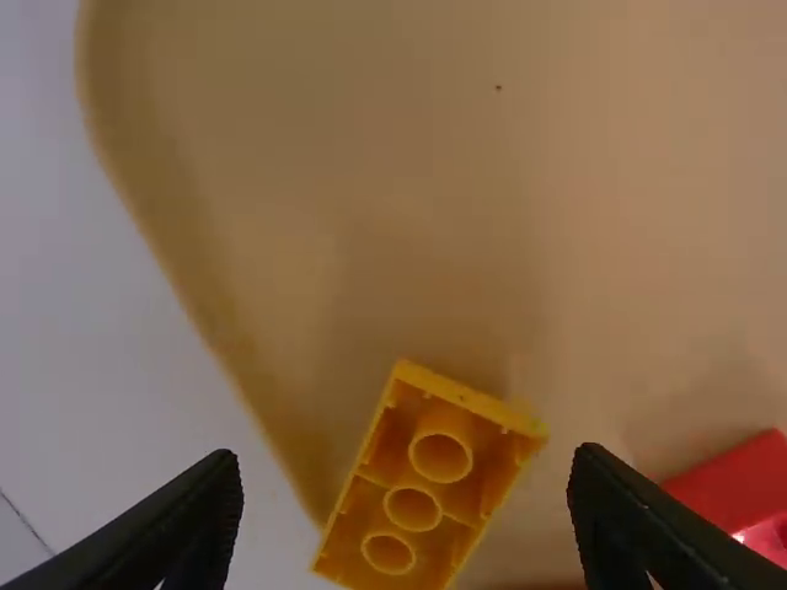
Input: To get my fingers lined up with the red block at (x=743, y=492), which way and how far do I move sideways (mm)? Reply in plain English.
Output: Taken left-right from the claw, the red block at (x=743, y=492) is located 71 mm to the right.
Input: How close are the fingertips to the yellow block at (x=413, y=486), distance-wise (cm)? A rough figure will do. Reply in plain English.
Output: The gap between the jaw tips and the yellow block at (x=413, y=486) is about 1 cm.
